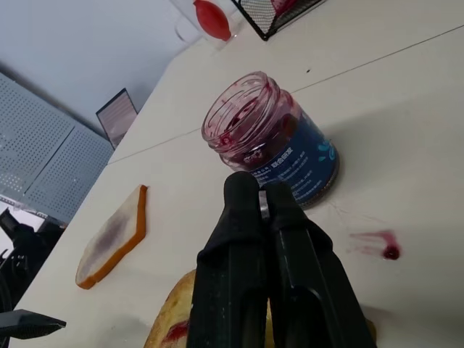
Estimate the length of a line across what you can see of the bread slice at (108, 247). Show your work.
Real size ≈ 13.8 cm
Endpoints: (76, 284), (144, 207)
Apparent size = √((144 − 76)² + (284 − 207)²) = 103 px
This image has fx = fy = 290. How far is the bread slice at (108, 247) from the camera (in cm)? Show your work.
Distance from the camera = focal length × real size / apparent size = 290 × 13.8 / 103 = 38.9 cm
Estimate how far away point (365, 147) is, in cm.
18.9
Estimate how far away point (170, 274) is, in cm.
26.2
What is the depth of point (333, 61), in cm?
27.1
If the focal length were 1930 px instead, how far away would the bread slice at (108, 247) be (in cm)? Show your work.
Distance from the camera = focal length × real size / apparent size = 1930 × 13.8 / 103 = 258.6 cm
